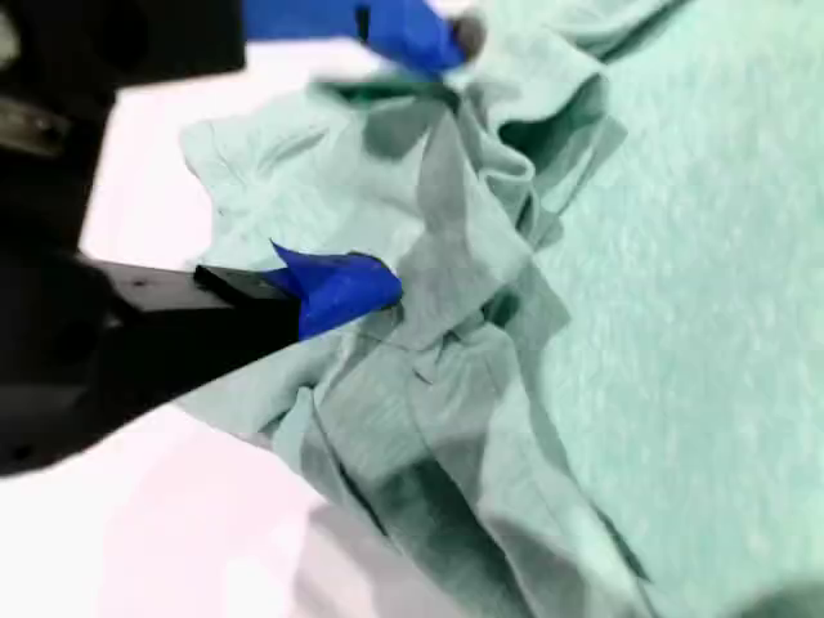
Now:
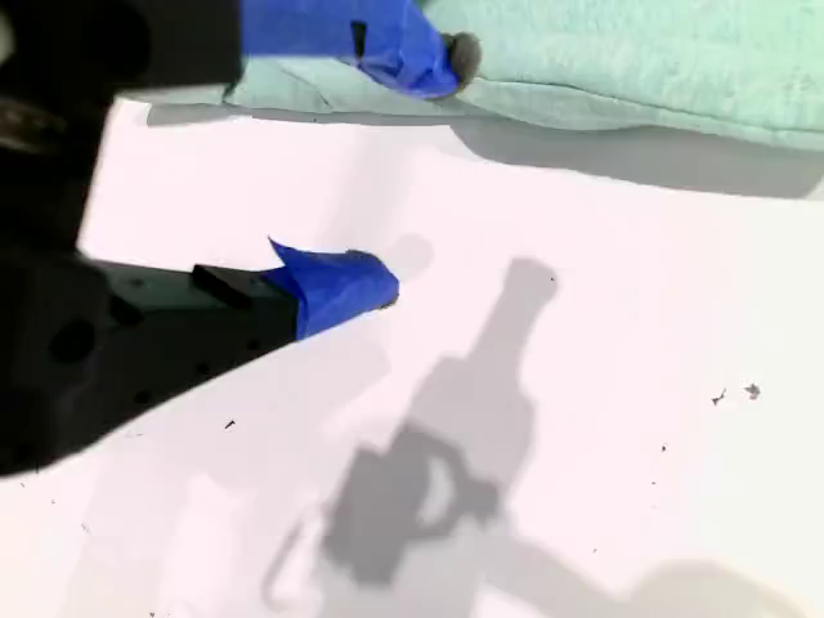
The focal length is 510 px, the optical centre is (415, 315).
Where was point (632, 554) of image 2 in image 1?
out of view
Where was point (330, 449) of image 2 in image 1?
out of view
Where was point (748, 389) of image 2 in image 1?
out of view
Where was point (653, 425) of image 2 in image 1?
out of view
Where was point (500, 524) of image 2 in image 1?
out of view
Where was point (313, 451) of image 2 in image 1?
out of view
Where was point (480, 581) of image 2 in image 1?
out of view
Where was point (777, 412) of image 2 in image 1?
out of view
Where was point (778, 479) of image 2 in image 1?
out of view
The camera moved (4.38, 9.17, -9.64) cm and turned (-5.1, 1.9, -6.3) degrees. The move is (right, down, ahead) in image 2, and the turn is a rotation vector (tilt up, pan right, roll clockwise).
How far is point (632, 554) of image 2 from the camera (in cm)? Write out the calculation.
In image 1: out of view, so can't triangulate
Estimated depth: about 10.7 cm
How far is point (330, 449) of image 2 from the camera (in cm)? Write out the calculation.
In image 1: out of view, so can't triangulate
Estimated depth: about 15.7 cm
